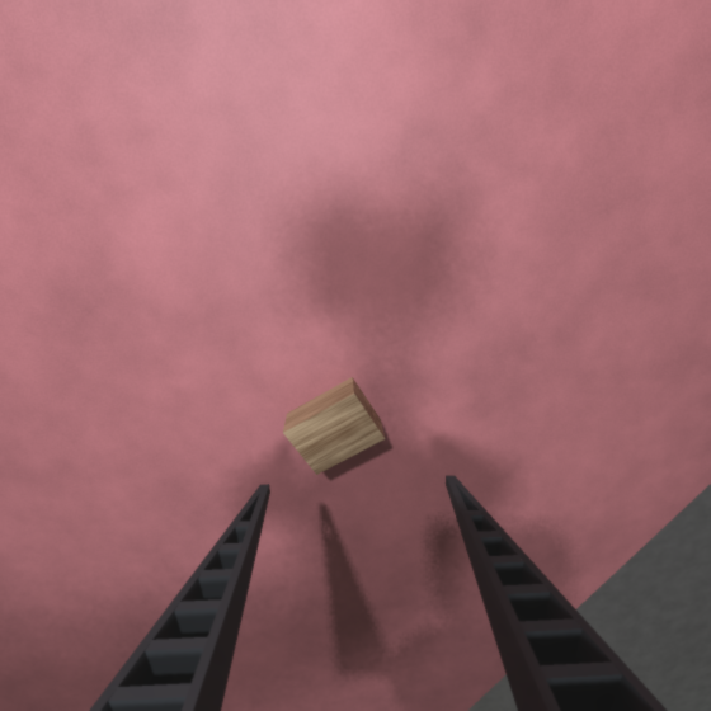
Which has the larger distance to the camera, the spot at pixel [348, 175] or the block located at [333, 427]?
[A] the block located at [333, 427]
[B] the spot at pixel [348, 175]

A

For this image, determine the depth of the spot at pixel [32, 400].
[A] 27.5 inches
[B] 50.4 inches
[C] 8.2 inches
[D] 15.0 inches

C

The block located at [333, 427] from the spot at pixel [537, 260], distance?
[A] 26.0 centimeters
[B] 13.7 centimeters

B

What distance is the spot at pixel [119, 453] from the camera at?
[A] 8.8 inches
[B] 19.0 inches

A

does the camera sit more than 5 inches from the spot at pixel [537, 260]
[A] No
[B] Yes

B

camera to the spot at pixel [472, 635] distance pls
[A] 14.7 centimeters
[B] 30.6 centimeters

B

